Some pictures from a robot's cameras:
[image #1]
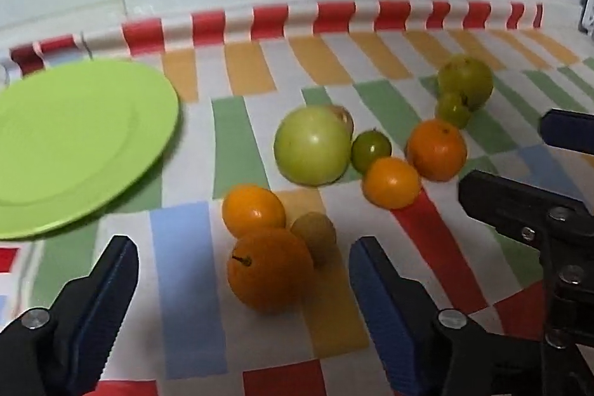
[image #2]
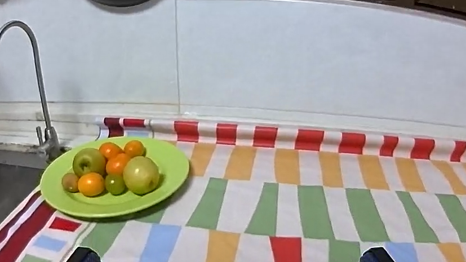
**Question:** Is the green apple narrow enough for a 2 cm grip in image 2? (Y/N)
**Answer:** N

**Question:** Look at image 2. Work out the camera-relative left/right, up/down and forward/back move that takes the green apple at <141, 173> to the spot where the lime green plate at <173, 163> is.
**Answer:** 2.9 cm right, 1.0 cm up, 7.7 cm forward

